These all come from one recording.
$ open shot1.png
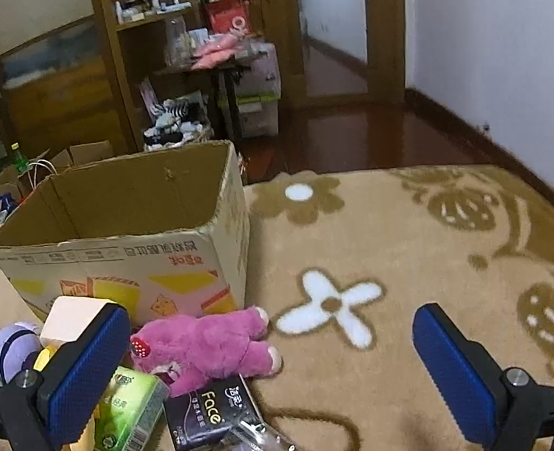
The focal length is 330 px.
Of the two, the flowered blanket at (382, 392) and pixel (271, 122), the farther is pixel (271, 122).
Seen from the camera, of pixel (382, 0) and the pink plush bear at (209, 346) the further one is pixel (382, 0).
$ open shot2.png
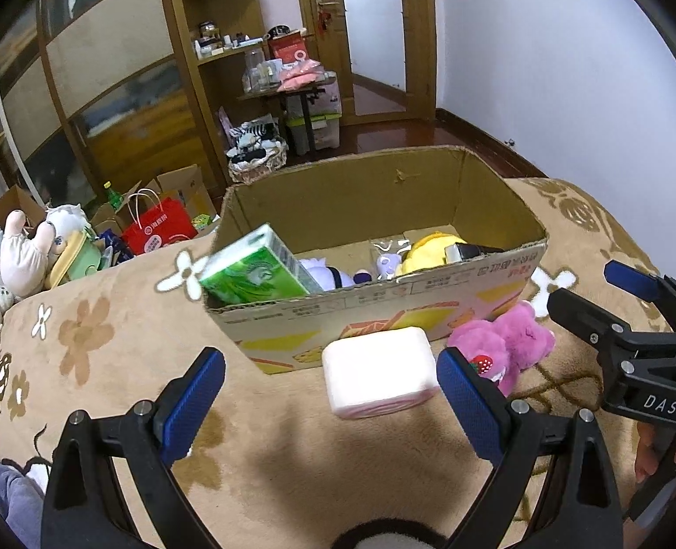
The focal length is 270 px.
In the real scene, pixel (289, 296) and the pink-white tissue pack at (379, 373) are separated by 7.8 cm, point to point.
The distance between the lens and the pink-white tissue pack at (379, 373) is 17.2 cm.
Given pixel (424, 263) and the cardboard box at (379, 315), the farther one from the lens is pixel (424, 263).
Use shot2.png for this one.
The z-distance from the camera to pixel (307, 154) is 137.3 cm.
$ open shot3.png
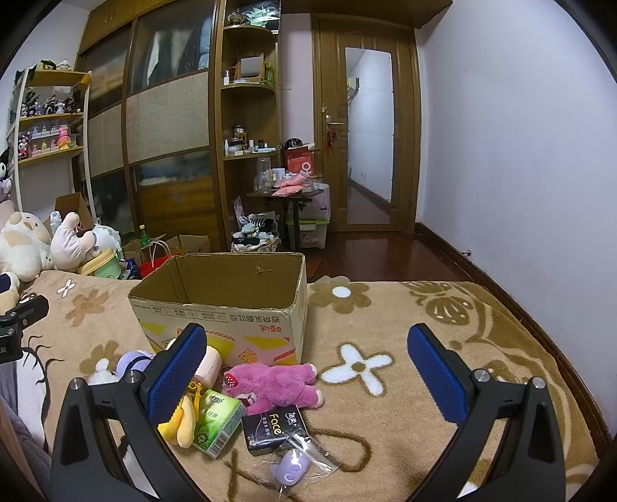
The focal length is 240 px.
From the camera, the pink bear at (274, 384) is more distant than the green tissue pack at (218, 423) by 4.7 cm.
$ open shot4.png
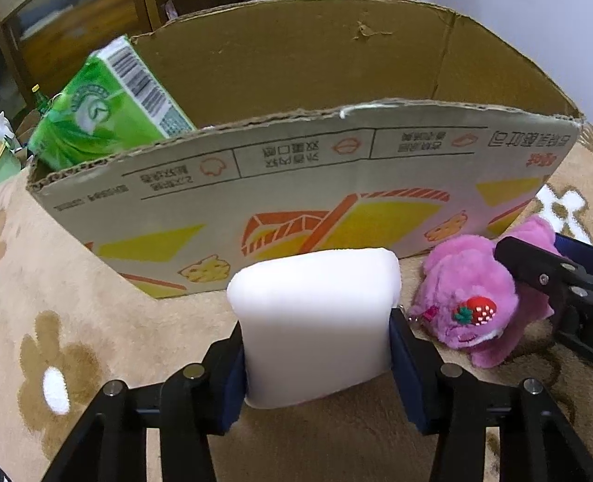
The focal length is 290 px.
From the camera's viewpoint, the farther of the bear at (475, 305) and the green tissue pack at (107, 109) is the bear.
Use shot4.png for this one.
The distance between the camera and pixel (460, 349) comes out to 13.4 cm.
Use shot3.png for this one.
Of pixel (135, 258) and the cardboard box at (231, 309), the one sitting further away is pixel (135, 258).
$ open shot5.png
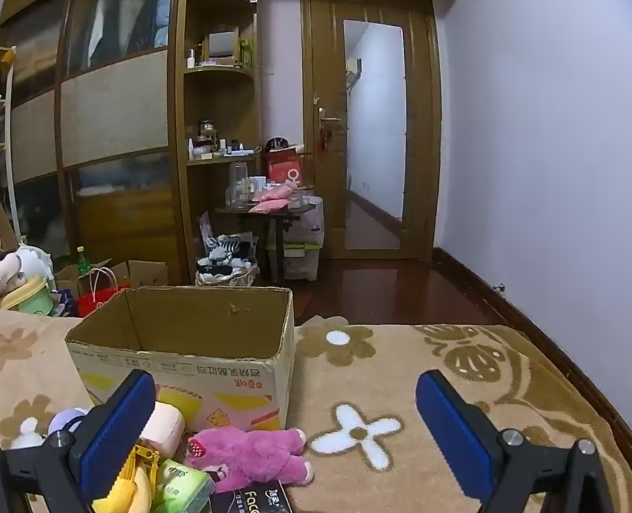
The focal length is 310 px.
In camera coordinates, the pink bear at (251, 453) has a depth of 22.2 cm.
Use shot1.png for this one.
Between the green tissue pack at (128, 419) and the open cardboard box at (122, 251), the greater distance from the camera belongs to the open cardboard box.
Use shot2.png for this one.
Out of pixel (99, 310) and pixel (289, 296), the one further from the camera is pixel (99, 310).
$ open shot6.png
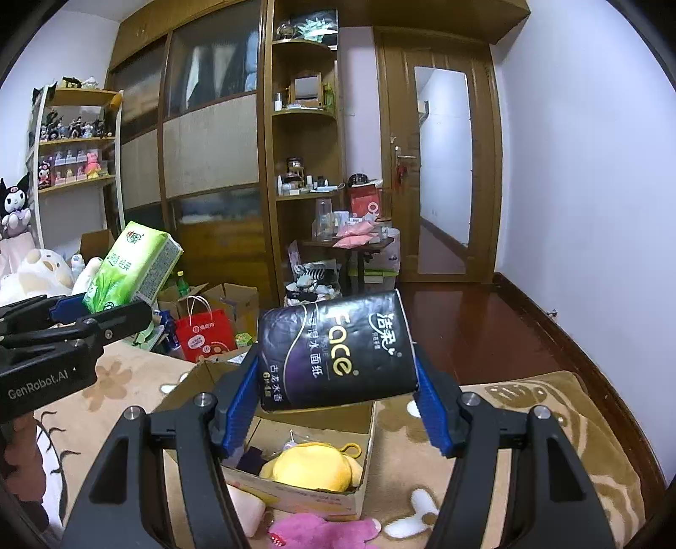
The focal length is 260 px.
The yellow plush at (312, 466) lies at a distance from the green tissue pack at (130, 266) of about 25.8 cm.
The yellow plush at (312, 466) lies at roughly 23.1 cm from the camera.
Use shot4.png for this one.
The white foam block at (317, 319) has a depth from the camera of 9.9 cm.
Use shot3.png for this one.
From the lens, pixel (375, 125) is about 172.0 cm away.
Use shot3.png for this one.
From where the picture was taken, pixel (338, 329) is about 36.5 cm away.
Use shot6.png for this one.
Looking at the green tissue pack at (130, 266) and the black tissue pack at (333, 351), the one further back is the green tissue pack.
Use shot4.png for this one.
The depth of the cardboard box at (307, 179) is 9.5 cm.
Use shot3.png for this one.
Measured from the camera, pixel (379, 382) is 26.5 cm away.
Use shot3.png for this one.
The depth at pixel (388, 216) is 205.9 cm.
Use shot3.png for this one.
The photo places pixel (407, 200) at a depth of 196.5 cm.
